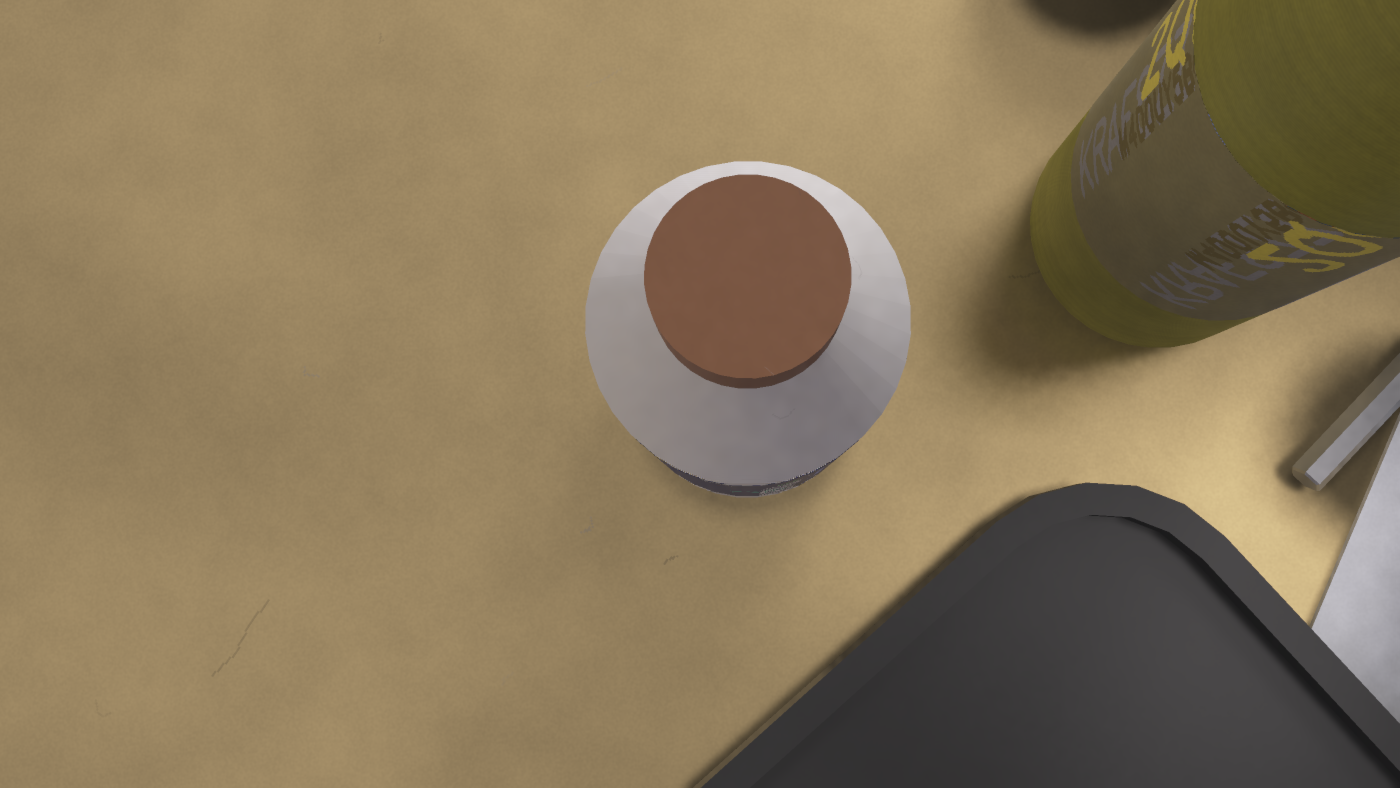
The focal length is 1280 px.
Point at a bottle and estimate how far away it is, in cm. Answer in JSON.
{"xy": [748, 325], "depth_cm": 18.4}
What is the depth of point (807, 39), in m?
0.320
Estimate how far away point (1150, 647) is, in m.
0.296
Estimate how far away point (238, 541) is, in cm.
31.1
